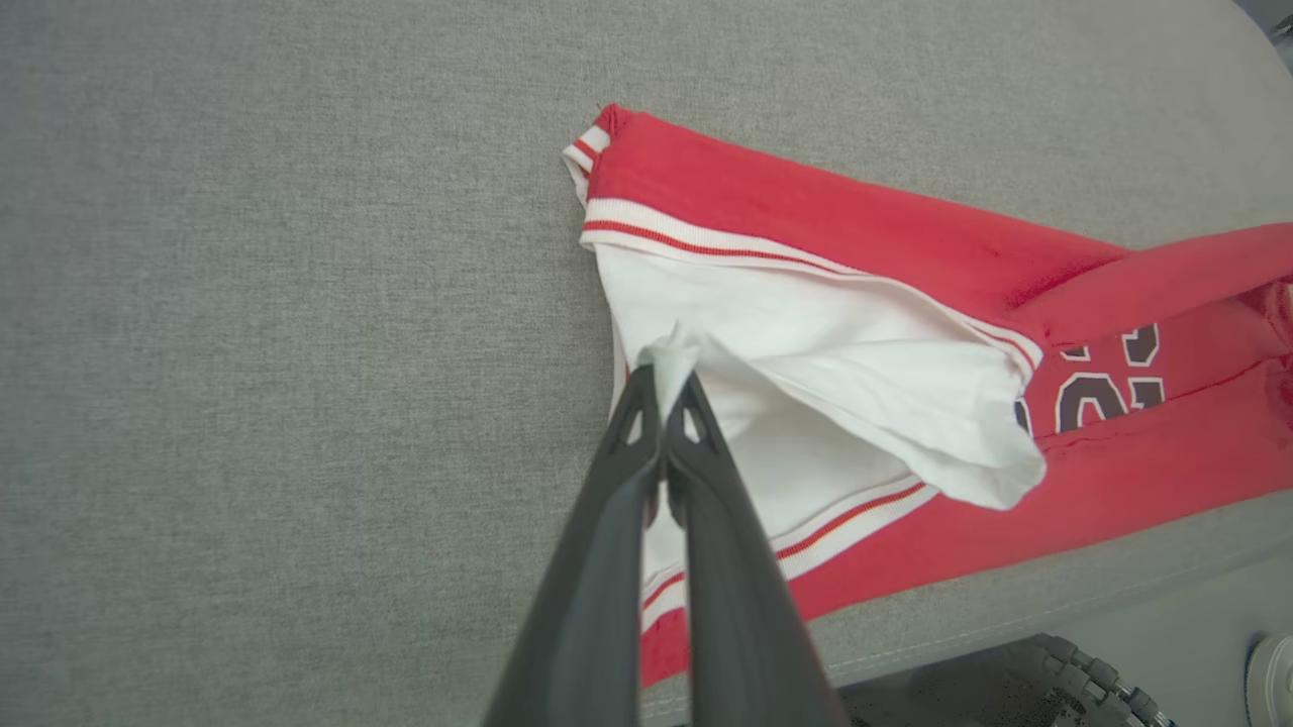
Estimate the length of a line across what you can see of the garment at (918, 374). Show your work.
Real span ≈ 17.7 cm
Opposite edges: (880, 595), (948, 203)
Apparent span = √((948 - 880)² + (595 - 203)²) = 398 px
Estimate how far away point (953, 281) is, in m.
0.224
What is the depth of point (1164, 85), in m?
0.317
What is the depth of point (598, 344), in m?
0.184
